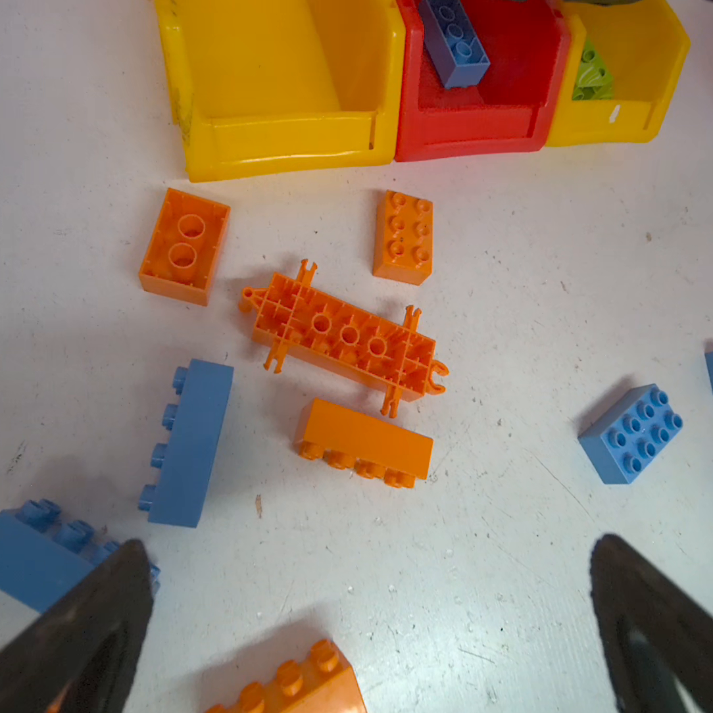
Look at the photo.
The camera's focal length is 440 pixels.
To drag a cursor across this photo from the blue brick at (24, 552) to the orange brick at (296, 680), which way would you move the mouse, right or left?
Right.
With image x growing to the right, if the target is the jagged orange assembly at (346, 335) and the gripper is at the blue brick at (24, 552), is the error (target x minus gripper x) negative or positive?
Positive.
